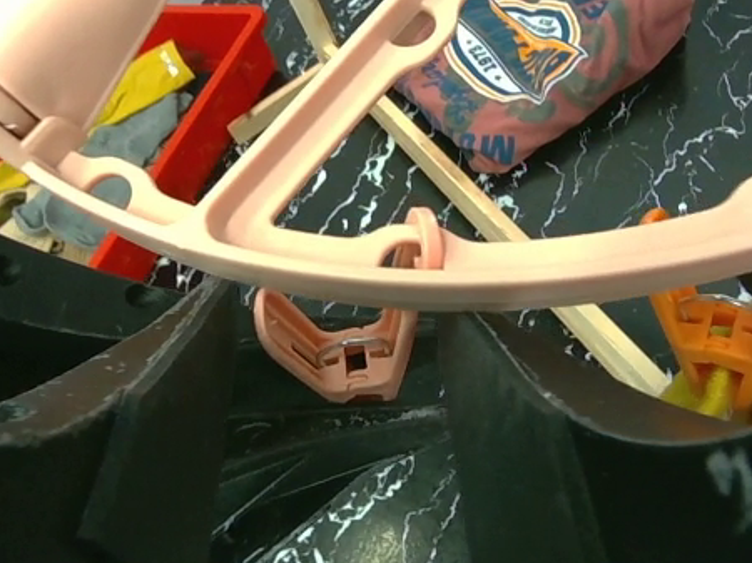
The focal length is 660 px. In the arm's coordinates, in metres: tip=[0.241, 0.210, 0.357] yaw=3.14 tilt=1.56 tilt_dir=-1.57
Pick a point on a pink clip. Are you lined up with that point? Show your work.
Pink clip: pixel (355, 363)
Spot straight below the gripper: (329, 292)
Offset right in the image ≈ -0.002 m
Offset up in the image ≈ -0.008 m
Image right, in the arm's axes = (cos(yaw), sin(yaw)) = (cos(3.14), sin(3.14)) = (-1.000, 0.002)
Image up, in the arm's axes = (-sin(yaw), cos(yaw)) = (-0.002, -1.000)
Move = offset right · image right + offset up · image up = -0.002 · (-1.000, 0.002) + (-0.008) · (-0.002, -1.000) = (0.002, 0.008) m
Goal = tip + move = (0.241, 0.210) + (0.002, 0.008) = (0.243, 0.218) m
Distance to move = √(0.002² + 0.008²) = 0.008 m
Lined up (within 0.02 m)? 0.008 < 0.02, so yes
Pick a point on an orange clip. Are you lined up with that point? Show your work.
Orange clip: pixel (744, 346)
Spot straight below the gripper: (329, 292)
Offset right in the image ≈ 0.085 m
Offset up in the image ≈ -0.012 m
Image right, in the arm's axes = (cos(yaw), sin(yaw)) = (cos(3.14), sin(3.14)) = (-1.000, 0.002)
Image up, in the arm's axes = (-sin(yaw), cos(yaw)) = (-0.002, -1.000)
Move = offset right · image right + offset up · image up = 0.085 · (-1.000, 0.002) + (-0.012) · (-0.002, -1.000) = (-0.085, 0.012) m
Goal = tip + move = (0.241, 0.210) + (-0.085, 0.012) = (0.156, 0.222) m
Distance to move = √((-0.085)² + 0.012²) = 0.086 m
Lined up (within 0.02 m)? 0.086 ≥ 0.02, so no
